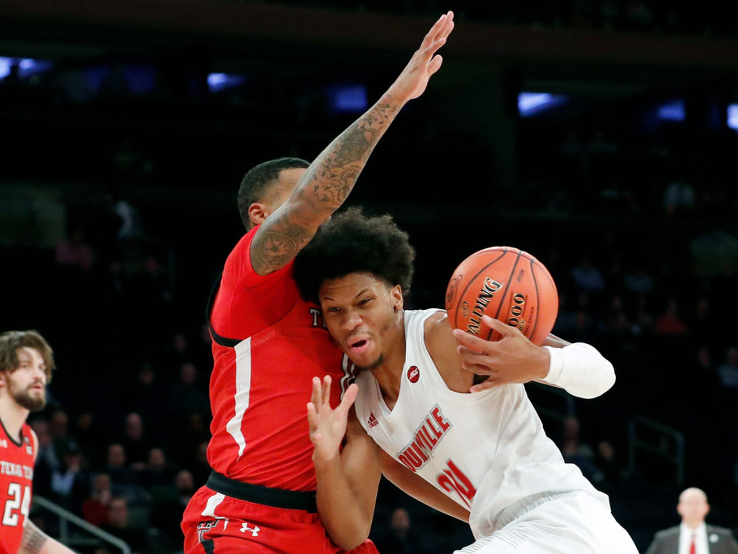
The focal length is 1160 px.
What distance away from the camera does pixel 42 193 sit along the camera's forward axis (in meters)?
16.8

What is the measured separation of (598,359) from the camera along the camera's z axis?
403cm

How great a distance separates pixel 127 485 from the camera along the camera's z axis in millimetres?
11101

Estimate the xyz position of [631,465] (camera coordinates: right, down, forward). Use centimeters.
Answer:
(323, 233, 1434)

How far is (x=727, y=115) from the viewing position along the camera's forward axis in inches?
852

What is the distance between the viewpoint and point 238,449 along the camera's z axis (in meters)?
4.05

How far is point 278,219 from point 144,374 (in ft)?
30.2

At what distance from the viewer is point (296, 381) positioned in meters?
4.08

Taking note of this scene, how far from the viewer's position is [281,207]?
3.83 metres

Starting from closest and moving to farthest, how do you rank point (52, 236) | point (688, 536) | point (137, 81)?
point (688, 536)
point (52, 236)
point (137, 81)

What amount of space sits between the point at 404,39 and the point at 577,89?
225 inches

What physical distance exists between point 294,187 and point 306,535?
1210mm

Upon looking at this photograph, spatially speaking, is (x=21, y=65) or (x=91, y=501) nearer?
(x=91, y=501)

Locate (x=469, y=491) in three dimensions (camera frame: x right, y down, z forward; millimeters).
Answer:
(359, 770, 4173)

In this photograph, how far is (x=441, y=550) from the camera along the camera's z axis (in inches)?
466

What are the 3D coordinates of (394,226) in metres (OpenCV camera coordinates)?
(0.09, -0.19, 4.32)

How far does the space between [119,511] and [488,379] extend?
7213 millimetres

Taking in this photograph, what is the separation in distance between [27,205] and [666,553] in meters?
9.60

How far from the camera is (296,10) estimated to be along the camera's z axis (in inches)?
702

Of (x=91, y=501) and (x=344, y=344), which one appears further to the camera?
(x=91, y=501)

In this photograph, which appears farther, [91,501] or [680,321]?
[680,321]

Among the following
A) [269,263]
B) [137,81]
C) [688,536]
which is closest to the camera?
[269,263]

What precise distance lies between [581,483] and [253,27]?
14690 millimetres
